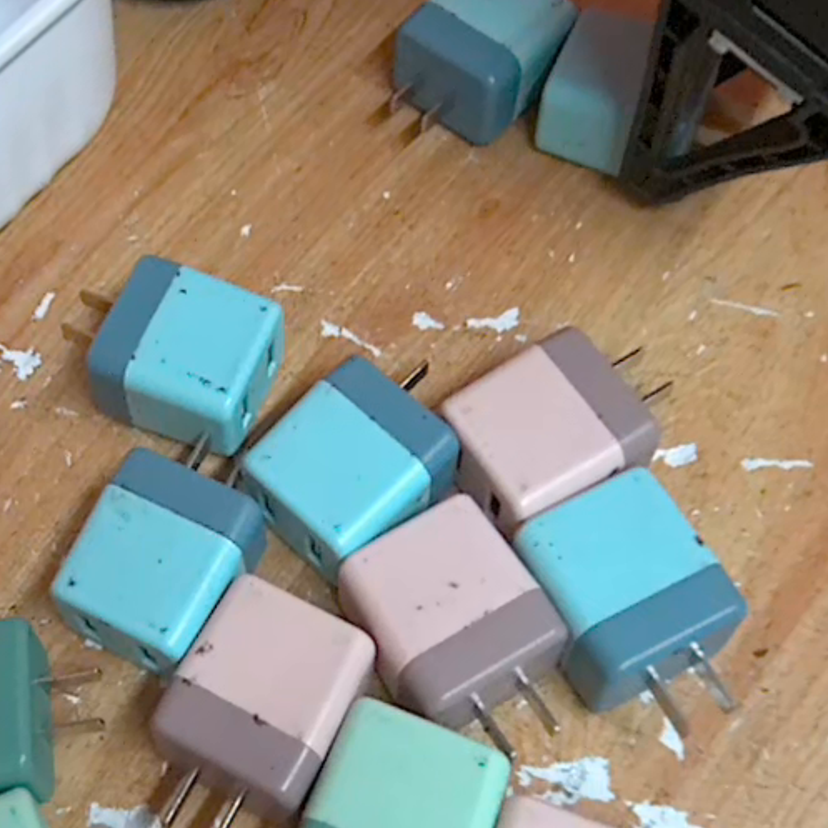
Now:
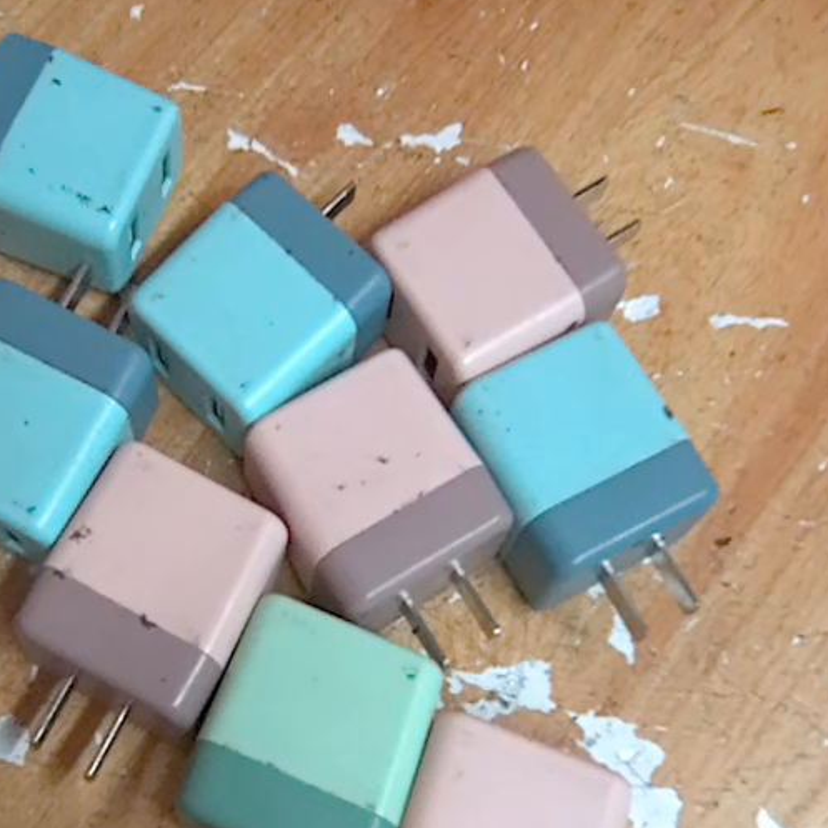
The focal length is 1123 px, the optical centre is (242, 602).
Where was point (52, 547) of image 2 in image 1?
[180, 661]
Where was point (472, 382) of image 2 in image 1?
[529, 519]
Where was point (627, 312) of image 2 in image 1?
[665, 459]
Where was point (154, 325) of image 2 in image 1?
[262, 480]
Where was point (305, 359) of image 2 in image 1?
[388, 504]
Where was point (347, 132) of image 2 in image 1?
[421, 319]
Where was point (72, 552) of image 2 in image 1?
[197, 664]
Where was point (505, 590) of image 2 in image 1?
[565, 696]
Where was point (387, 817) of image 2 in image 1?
out of view
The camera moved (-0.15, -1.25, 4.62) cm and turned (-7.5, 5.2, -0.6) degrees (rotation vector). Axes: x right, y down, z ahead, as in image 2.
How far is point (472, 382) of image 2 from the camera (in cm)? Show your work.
In image 1: (529, 519)
Lens distortion: small, but non-square pixels can throw off triangulation
Estimated depth ≈ 24.1 cm
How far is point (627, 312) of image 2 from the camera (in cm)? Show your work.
In image 1: (665, 459)
Lens distortion: small, but non-square pixels can throw off triangulation
Estimated depth ≈ 27.3 cm
